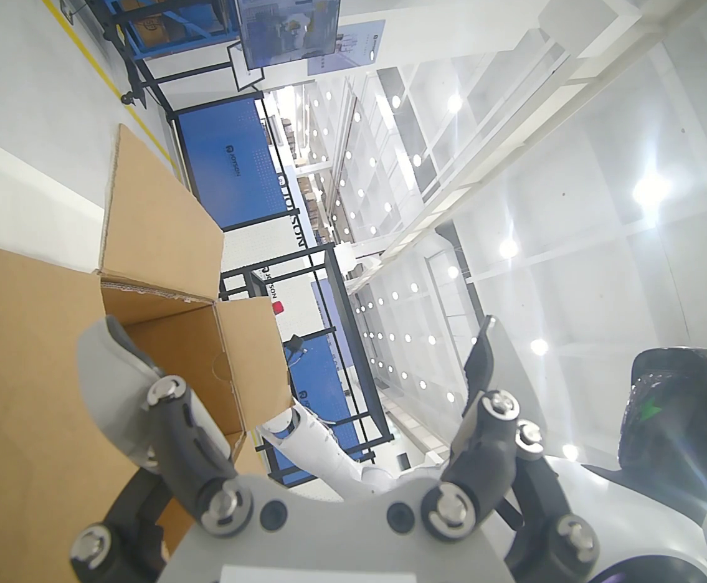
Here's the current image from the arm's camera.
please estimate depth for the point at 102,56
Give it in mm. Roughly 1951 millimeters.
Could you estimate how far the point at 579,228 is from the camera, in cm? Its depth is about 419.0 centimeters.
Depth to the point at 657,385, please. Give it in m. Maybe 0.466 meters.
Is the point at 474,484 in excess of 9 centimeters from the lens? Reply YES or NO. NO
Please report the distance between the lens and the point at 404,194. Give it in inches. 231.4 inches from the camera.
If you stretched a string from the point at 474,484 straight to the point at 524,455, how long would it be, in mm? The distance is about 24 millimeters.
